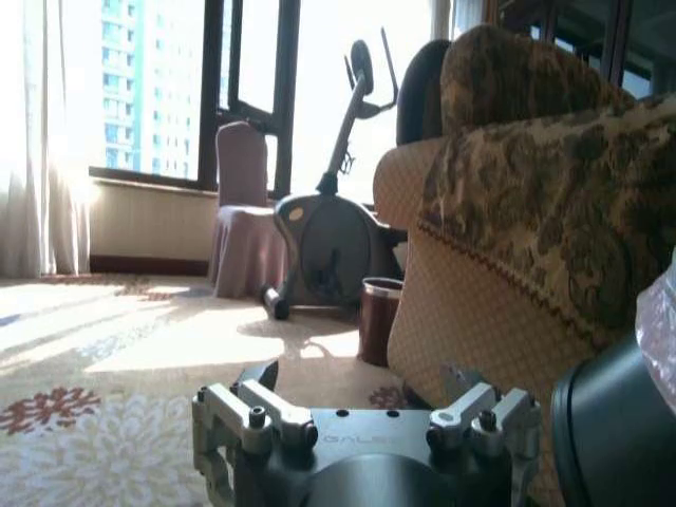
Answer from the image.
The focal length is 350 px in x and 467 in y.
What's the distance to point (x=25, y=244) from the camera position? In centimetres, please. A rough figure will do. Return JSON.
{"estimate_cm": 201}
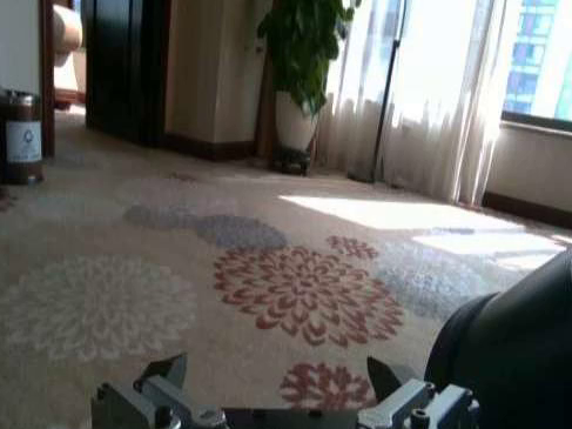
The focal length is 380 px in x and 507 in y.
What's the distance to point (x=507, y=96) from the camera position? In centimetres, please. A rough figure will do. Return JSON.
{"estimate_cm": 292}
